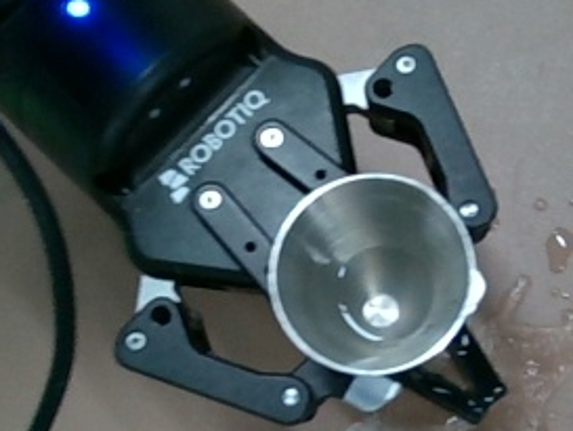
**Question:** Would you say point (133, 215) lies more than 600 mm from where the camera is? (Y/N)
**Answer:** N

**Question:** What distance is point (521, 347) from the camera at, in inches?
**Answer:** 12.4

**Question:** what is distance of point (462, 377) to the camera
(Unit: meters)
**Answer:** 0.234

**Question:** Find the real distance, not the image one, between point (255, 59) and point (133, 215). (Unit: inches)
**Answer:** 2.2

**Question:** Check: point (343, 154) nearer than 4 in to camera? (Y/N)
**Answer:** N

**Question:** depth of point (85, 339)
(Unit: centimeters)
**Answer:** 38.1

